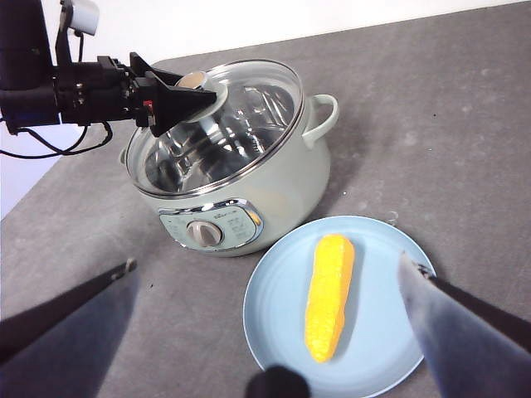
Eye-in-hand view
To reach the light-blue plate seen at [377, 354] from the image centre, should the gripper move away from or towards the image's right edge?
towards

Sliding the light-blue plate seen at [377, 354] straight sideways out of the frame, which way is the shorter trip, right or left?
right

